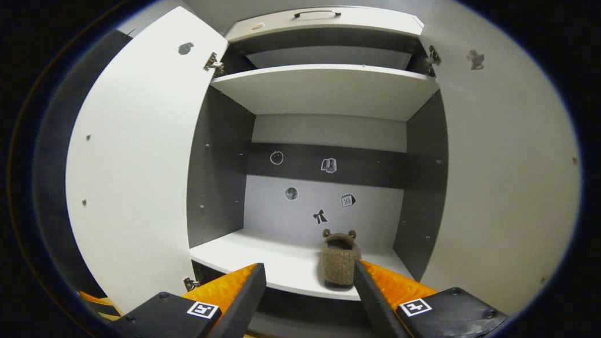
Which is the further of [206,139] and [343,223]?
[343,223]

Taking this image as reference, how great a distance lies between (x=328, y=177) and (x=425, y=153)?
0.274 metres

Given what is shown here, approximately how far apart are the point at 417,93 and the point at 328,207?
1.348 feet

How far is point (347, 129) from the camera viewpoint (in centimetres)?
51.6

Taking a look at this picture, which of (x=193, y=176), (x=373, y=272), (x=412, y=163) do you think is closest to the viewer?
(x=373, y=272)

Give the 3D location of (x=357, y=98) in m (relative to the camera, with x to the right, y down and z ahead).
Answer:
(0.136, -0.201, 0.406)

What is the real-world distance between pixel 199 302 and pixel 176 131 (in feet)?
1.099

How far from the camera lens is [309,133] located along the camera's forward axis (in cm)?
54.2

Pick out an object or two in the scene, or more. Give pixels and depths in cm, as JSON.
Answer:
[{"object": "cabinet shelf", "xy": [283, 268], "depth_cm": 32.1}]

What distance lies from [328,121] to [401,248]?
0.456 metres

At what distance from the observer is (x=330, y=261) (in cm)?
24.8

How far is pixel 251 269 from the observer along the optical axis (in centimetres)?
12.3

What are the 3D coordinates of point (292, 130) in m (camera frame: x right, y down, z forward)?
(-0.024, -0.135, 0.557)

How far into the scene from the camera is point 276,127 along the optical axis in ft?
1.878

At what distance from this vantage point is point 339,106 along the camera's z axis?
0.470m

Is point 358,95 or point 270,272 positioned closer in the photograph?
point 270,272

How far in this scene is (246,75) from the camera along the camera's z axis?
343mm

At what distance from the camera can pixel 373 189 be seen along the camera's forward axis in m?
0.477
